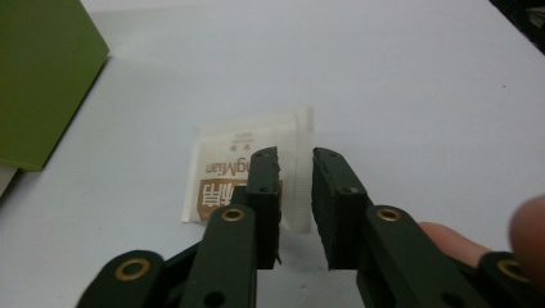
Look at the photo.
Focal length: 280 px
estimated depth of the spot at pixel <294, 221> - 10 centimeters
sachet position in the image - <223, 159>
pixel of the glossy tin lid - not in the image
